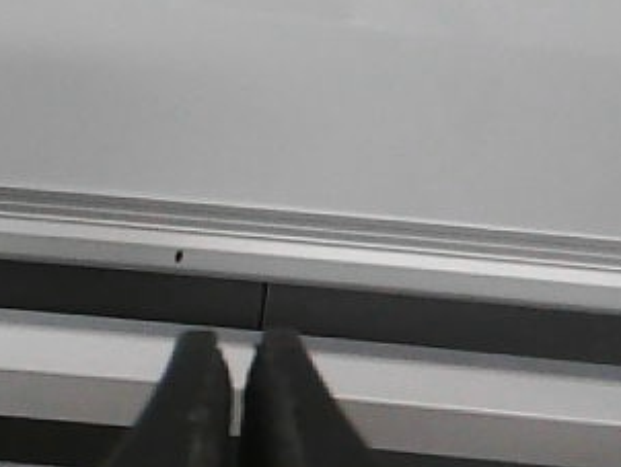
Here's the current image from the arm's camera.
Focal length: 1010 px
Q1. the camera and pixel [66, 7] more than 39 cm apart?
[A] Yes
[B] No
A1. [B] No

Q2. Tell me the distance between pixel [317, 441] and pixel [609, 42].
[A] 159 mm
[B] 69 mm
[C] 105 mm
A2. [A] 159 mm

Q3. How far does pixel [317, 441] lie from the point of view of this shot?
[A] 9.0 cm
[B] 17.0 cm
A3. [A] 9.0 cm

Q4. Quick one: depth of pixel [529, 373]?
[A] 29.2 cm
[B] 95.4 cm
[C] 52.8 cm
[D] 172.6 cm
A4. [A] 29.2 cm

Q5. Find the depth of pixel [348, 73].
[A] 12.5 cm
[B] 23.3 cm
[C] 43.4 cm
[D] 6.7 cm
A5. [B] 23.3 cm

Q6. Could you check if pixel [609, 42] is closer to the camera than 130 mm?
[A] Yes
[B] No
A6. [B] No

